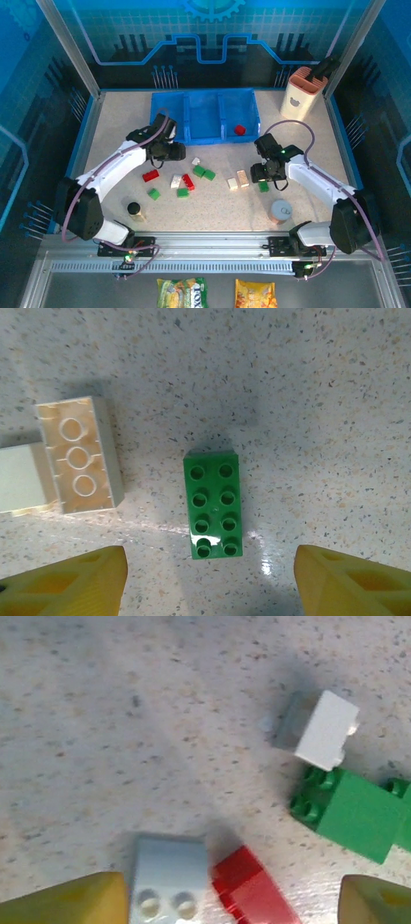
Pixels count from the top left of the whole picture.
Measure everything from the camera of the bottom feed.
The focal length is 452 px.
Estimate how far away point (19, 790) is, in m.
0.200
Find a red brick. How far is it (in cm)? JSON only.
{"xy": [271, 919], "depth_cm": 19.6}
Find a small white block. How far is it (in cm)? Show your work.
Pixel: (328, 728)
Edges: (300, 759), (332, 692)
Size in the image = sqrt((332 - 300)^2 + (759 - 692)^2) = 74 px
Physical size ≈ 3.2 cm
Depth = focal length * physical size / size in the image = 452 * 3.2 / 74 = 19.5 cm
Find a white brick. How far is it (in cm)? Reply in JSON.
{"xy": [166, 904], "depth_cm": 19.7}
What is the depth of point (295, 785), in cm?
22.8
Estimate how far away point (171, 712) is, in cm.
21.2
